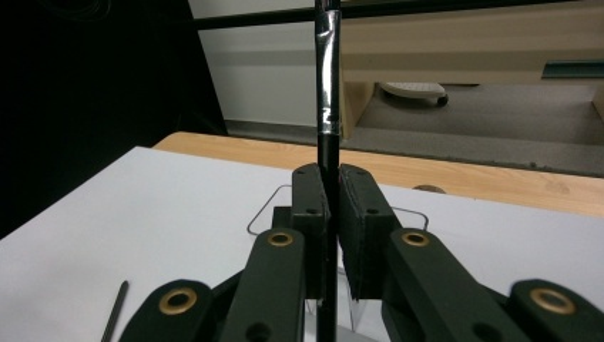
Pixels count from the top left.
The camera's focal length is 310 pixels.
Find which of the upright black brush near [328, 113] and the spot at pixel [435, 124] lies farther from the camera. spot at pixel [435, 124]
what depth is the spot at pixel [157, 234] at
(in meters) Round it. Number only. 0.40
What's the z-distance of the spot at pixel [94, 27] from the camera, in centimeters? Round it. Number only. 118
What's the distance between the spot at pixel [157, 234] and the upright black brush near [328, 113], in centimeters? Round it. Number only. 38
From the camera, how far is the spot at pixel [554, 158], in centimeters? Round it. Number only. 129
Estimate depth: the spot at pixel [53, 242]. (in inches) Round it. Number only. 17
